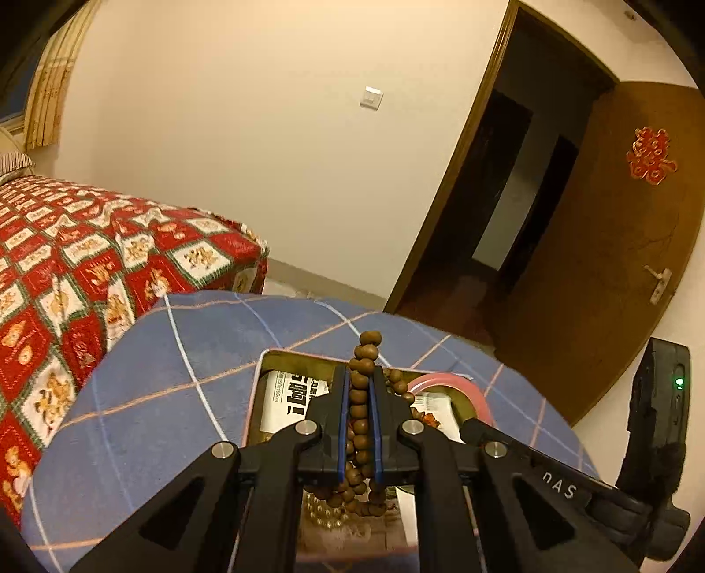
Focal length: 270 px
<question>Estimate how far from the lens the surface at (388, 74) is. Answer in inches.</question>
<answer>Roughly 34.6 in from the viewpoint.</answer>
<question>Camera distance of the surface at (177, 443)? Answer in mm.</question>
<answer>Depth: 140 mm.</answer>
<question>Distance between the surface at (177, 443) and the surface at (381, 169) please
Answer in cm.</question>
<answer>About 123.3 cm apart.</answer>
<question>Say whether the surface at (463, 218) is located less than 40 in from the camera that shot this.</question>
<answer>no</answer>
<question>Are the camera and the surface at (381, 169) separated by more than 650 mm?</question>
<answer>yes</answer>
